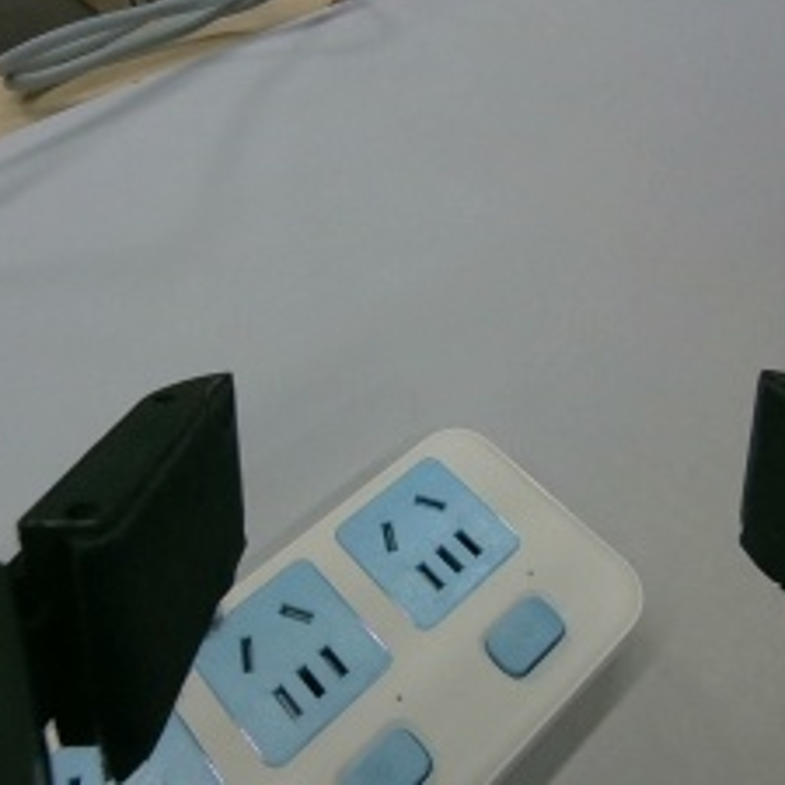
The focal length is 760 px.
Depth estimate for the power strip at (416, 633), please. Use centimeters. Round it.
Its depth is about 17 cm.

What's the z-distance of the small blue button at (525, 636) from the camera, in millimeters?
About 173 mm.

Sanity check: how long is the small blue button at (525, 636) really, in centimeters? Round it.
Somewhere around 2 cm.

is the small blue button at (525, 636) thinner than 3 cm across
Yes

